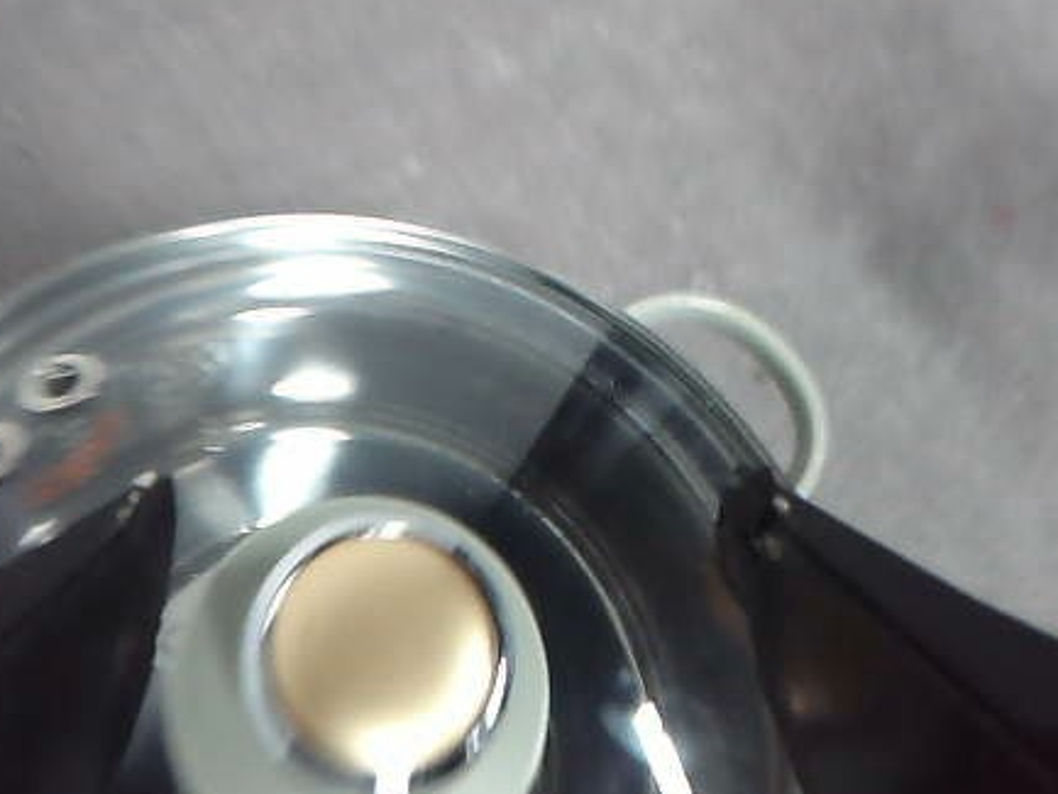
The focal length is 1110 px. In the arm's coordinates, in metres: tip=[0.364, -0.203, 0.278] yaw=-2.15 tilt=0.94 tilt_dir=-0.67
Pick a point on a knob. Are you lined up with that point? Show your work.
Knob: pixel (379, 663)
Spot straight below the gripper: (402, 653)
Offset right in the picture: about -0.004 m
Offset up in the picture: about -0.001 m
Picture right, in the arm's axes = (cos(yaw), sin(yaw)) = (cos(-2.15), sin(-2.15)) = (-0.547, -0.837)
Picture up, in the arm's axes = (-sin(yaw), cos(yaw)) = (0.837, -0.547)
Move = offset right * picture right + offset up * picture up = -0.004 * (-0.547, -0.837) + (-0.001) * (0.837, -0.547) = (0.001, 0.004) m
Target = tip + move = (0.364, -0.203) + (0.001, 0.004) = (0.365, -0.199) m
Distance to move = sqrt(0.001^2 + 0.004^2) = 0.004 m
Lined up (within 0.02 m)? 0.004 < 0.02, so yes
